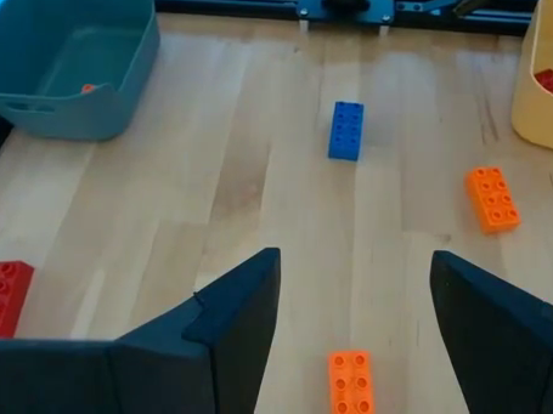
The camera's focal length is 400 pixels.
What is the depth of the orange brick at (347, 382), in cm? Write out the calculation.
True size ≈ 3.1 cm
Endpoints: (330, 384), (371, 381)
Size in pixels = √((371 − 330)² + (384 − 381)²) = 41 px
Distance from the camera = focal length × true size ÷ size in pixels = 400 × 3.1 ÷ 41 = 30.2 cm
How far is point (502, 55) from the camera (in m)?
0.515
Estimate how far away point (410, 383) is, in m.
0.317
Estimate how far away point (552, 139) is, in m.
0.418
